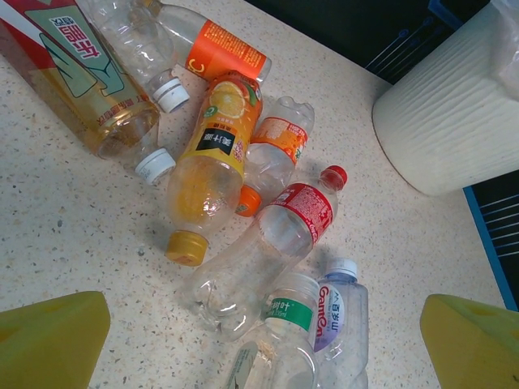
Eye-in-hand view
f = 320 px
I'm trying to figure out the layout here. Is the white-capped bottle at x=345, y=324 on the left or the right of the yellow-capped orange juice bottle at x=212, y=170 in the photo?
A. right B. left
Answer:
A. right
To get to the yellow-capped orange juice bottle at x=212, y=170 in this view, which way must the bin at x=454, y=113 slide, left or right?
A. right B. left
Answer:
B. left
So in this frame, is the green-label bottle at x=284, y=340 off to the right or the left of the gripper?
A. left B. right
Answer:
B. right
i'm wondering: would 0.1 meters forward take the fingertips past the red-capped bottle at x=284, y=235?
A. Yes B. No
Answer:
B. No
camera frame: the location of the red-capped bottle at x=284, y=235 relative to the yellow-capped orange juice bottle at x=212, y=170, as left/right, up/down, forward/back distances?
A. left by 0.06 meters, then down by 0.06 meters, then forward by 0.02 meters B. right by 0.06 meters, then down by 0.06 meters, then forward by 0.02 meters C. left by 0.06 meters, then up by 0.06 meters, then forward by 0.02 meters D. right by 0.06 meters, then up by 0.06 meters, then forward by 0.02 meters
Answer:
B. right by 0.06 meters, then down by 0.06 meters, then forward by 0.02 meters
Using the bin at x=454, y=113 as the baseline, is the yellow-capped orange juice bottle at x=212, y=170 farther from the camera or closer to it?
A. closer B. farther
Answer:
A. closer
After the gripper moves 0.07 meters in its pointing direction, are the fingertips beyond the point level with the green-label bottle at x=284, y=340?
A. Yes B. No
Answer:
B. No
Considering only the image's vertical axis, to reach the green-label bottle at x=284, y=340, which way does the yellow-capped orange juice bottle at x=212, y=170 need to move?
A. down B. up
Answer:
A. down
